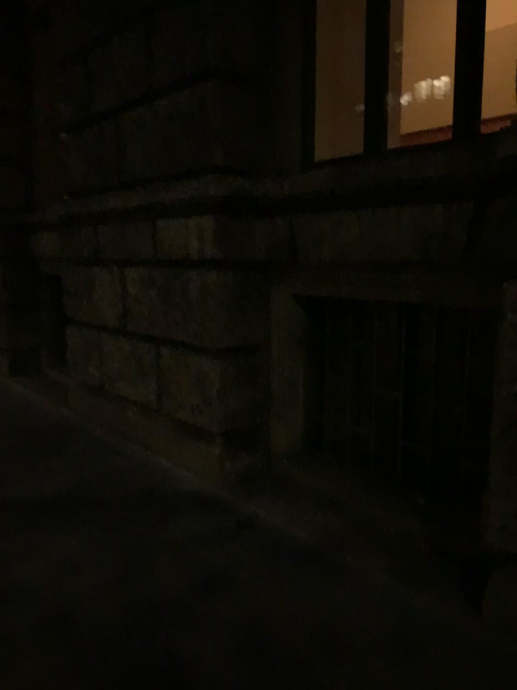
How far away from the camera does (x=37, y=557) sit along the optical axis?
271cm

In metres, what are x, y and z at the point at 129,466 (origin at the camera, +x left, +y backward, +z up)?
(0.85, -3.83, -0.86)

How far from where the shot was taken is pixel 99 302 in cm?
448

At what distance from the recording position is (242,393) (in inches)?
137

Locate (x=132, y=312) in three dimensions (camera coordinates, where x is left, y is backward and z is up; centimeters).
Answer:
(89, -407, 17)

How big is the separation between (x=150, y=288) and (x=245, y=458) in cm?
128

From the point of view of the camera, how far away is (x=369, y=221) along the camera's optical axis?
9.11 ft

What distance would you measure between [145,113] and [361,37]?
65.0 inches

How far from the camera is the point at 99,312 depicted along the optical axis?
14.8 ft

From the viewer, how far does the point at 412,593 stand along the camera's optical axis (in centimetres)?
233

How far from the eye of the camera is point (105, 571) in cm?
258

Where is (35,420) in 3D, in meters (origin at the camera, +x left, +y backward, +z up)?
(1.87, -4.84, -0.70)

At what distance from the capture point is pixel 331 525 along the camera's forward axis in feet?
9.40

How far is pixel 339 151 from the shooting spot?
13.3 feet

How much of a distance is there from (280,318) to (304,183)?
0.86m
